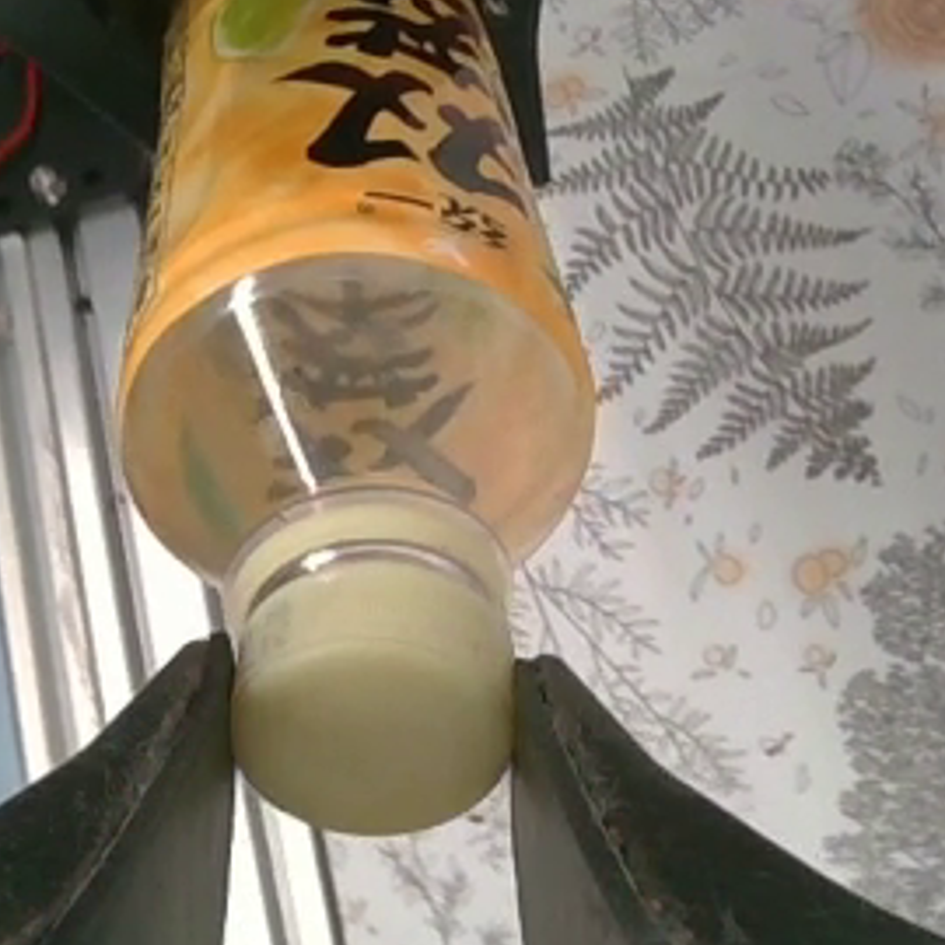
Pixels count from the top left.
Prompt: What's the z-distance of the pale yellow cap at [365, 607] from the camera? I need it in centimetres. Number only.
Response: 13.8

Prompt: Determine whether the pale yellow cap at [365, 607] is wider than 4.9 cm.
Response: no

